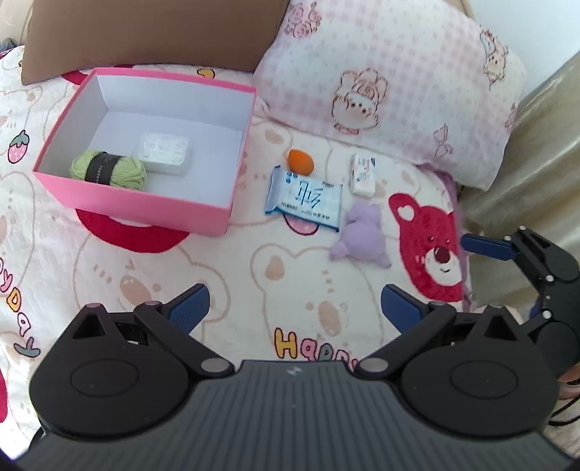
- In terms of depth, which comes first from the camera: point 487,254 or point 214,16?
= point 487,254
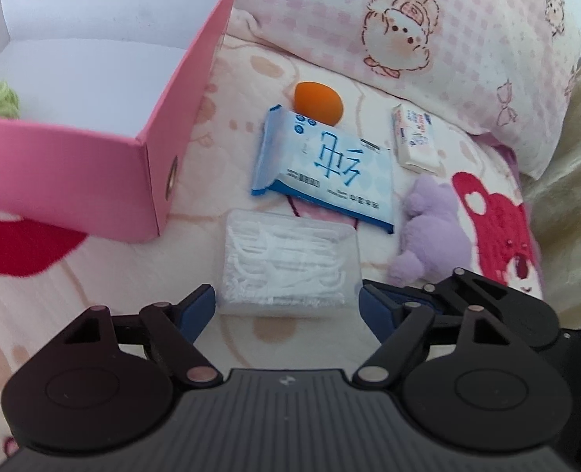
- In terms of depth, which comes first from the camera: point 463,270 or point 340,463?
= point 340,463
